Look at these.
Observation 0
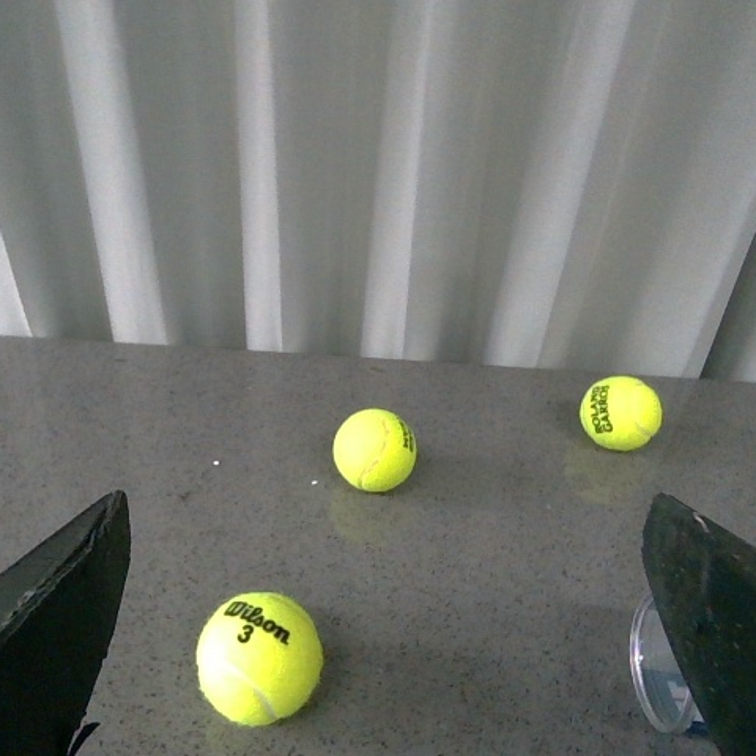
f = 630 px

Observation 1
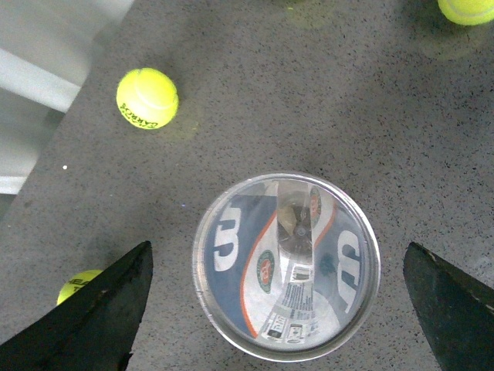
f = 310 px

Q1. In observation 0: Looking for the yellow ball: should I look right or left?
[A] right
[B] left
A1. [B] left

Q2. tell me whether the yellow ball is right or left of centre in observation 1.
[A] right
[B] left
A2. [B] left

